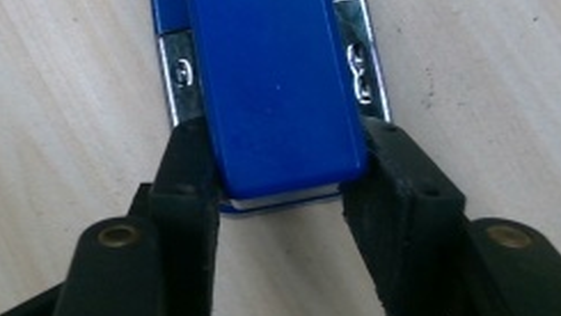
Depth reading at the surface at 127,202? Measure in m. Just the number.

0.140

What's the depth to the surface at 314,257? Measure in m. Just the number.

0.140

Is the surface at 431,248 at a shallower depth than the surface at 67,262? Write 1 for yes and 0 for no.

1

